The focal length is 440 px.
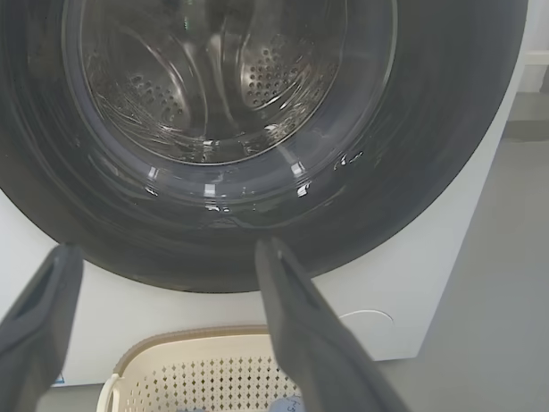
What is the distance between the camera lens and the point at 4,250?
1.416 ft

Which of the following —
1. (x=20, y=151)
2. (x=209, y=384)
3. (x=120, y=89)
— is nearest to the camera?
(x=20, y=151)

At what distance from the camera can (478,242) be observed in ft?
3.220

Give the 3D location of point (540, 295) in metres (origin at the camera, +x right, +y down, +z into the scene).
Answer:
(0.447, 0.151, 0.862)

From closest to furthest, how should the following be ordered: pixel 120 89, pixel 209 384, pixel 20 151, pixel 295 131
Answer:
pixel 20 151, pixel 120 89, pixel 295 131, pixel 209 384

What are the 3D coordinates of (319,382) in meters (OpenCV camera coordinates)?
(0.007, 0.031, 0.083)

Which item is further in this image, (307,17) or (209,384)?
(209,384)

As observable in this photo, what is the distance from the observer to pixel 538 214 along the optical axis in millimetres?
1092

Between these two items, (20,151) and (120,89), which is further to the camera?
(120,89)

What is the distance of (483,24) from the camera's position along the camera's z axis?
1.259 feet

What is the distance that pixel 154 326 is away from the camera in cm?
54.5

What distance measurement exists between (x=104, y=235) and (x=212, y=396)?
283 millimetres

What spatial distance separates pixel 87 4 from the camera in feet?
1.135

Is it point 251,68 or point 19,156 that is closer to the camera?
point 19,156

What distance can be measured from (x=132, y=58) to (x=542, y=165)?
3.974 ft

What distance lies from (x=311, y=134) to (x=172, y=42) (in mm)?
175

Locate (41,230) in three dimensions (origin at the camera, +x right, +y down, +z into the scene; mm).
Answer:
(-228, 26, 403)

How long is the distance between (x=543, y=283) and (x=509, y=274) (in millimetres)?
53

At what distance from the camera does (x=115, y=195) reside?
0.420 meters

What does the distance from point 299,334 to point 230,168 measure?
414 millimetres

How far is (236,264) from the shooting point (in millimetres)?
478

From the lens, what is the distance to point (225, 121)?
1.561ft

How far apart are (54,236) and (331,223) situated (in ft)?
0.921
